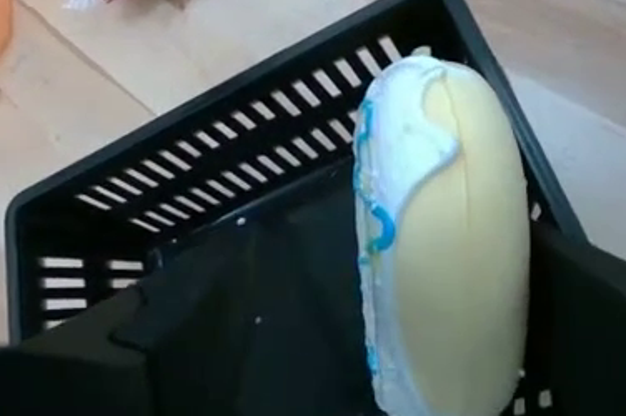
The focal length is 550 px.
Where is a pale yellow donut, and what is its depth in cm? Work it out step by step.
Location: (440, 230)
Edges: (358, 247), (529, 235)
Apparent size = sqrt((529 - 358)^2 + (247 - 235)^2) = 171 px
Actual size: about 2.9 cm
Distance from the camera = focal length * actual size / apparent size = 550 * 2.9 / 171 = 9.3 cm
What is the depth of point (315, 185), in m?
0.195
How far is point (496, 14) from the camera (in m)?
0.194
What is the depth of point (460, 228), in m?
0.085
